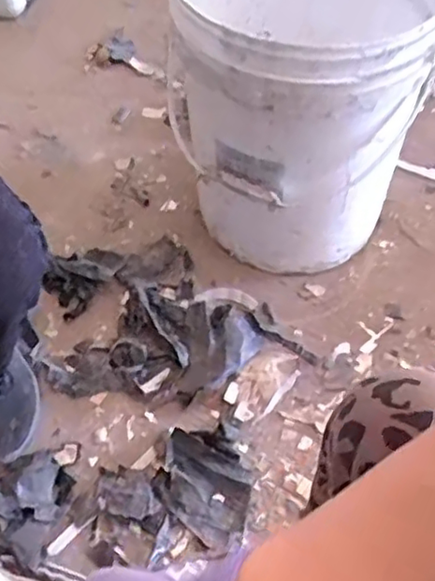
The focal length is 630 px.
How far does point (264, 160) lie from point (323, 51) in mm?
170

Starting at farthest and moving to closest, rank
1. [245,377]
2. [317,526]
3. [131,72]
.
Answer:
[131,72] > [245,377] > [317,526]

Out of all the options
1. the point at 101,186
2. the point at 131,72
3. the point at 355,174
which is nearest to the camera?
the point at 355,174

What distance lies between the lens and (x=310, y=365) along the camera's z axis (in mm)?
862

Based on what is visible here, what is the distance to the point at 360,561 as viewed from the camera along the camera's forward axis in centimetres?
24.2

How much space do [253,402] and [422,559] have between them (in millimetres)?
602

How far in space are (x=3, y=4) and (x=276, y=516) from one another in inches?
43.41

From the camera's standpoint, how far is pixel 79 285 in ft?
2.982

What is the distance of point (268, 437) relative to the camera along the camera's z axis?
815 millimetres

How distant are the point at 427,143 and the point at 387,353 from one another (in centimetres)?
50.5

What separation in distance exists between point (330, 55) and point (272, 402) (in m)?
0.442

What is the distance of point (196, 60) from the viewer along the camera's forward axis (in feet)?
2.297

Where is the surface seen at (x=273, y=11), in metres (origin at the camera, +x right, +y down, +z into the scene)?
(0.085, -0.424, 0.947)

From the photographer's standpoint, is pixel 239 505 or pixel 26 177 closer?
pixel 239 505

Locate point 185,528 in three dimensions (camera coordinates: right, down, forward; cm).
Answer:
(-3.7, 27.5, 75.0)

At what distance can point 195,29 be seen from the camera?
26.07 inches

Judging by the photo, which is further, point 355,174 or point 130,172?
point 130,172

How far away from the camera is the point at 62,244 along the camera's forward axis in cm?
99.1

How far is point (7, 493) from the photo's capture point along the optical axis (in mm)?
757

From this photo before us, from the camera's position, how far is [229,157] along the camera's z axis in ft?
2.587

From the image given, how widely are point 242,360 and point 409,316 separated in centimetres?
25.5

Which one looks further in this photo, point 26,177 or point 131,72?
point 131,72

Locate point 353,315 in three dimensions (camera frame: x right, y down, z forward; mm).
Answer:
(194, 36, 903)
